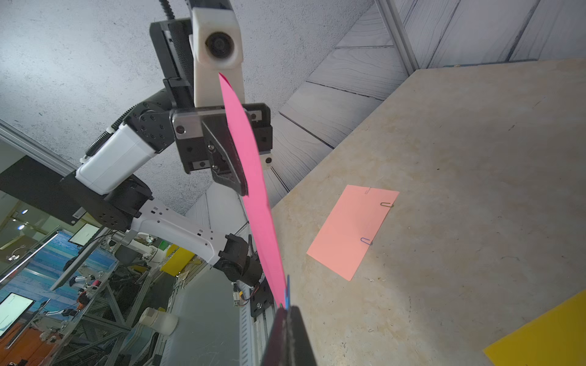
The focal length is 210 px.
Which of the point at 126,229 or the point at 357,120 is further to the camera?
the point at 357,120

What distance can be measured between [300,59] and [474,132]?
1.554ft

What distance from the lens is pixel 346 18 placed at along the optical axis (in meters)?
0.596

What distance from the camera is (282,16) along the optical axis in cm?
56.3

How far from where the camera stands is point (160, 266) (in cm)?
98.8

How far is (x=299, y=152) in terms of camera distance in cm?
72.7

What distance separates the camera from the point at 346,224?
47.9cm

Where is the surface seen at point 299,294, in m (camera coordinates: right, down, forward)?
(0.023, 0.206, 0.455)

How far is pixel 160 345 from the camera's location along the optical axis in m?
0.708

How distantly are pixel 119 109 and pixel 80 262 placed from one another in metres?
0.565

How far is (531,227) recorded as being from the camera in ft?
0.876

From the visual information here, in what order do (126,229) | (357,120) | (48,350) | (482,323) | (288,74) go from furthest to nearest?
1. (48,350)
2. (357,120)
3. (288,74)
4. (126,229)
5. (482,323)

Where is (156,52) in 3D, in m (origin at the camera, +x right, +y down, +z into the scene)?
(-0.148, -0.149, 0.229)

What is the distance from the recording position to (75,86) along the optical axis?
536 millimetres

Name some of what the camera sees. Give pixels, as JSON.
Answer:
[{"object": "flimsy magenta paper sheet", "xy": [240, 126]}]

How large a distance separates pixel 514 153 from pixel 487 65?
0.275 m

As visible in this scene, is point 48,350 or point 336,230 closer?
point 336,230

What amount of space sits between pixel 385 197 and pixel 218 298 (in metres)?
0.564
